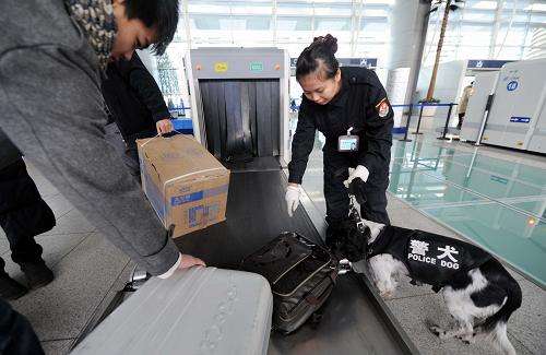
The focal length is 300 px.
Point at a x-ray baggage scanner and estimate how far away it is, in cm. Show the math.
Pixel: (240, 101)
Edges: (222, 48), (259, 156)
Apparent size = √((259 - 222)² + (156 - 48)²) = 114 px
True size ≈ 105.6 cm
Depth = focal length × true size / apparent size = 300 × 105.6 / 114 = 277.9 cm
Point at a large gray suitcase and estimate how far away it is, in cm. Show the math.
Pixel: (190, 316)
Edges: (72, 353), (271, 303)
Apparent size = √((271 - 72)² + (353 - 303)²) = 205 px
True size ≈ 59.9 cm
Depth = focal length × true size / apparent size = 300 × 59.9 / 205 = 87.7 cm
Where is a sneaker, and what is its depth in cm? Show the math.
Pixel: (37, 273)
Edges: (21, 263), (50, 281)
Apparent size = √((50 - 21)² + (281 - 263)²) = 34 px
True size ≈ 17.8 cm
Depth = focal length × true size / apparent size = 300 × 17.8 / 34 = 157.1 cm
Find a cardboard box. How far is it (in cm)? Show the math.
Pixel: (184, 182)
Edges: (152, 139), (213, 223)
Apparent size = √((213 - 152)² + (223 - 139)²) = 104 px
True size ≈ 52.6 cm
Depth = focal length × true size / apparent size = 300 × 52.6 / 104 = 151.7 cm
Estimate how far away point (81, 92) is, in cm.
65.5
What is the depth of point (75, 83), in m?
0.644
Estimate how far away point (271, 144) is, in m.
3.069
